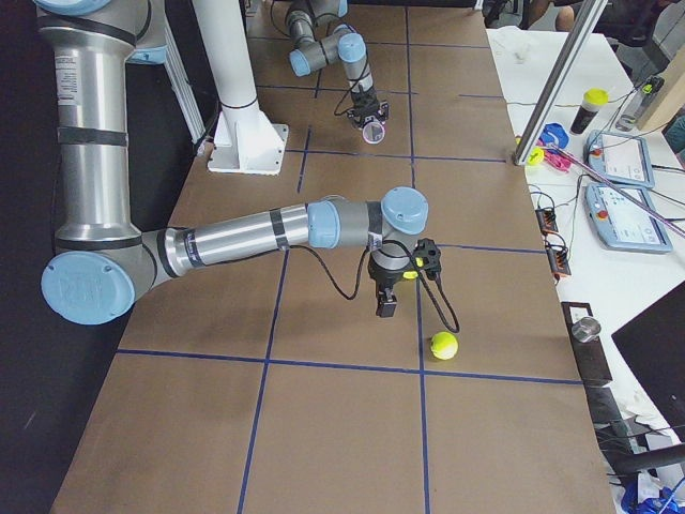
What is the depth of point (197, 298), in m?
1.126
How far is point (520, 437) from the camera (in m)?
0.916
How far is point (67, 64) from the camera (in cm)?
52.9
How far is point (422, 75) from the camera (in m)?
1.777
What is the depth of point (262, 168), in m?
1.410
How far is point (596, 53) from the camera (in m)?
2.080
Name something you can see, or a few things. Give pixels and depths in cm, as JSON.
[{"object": "aluminium frame post", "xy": [588, 16], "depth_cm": 101.6}, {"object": "crumpled white tissue", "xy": [515, 45], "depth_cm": 210.7}, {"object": "dark bottle with yellow lid", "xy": [593, 99], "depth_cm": 155.9}, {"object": "small metal cup", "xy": [584, 330], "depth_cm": 107.8}, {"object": "black monitor", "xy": [653, 341], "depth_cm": 88.1}, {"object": "blue and pink cloth", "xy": [556, 134], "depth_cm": 167.6}]
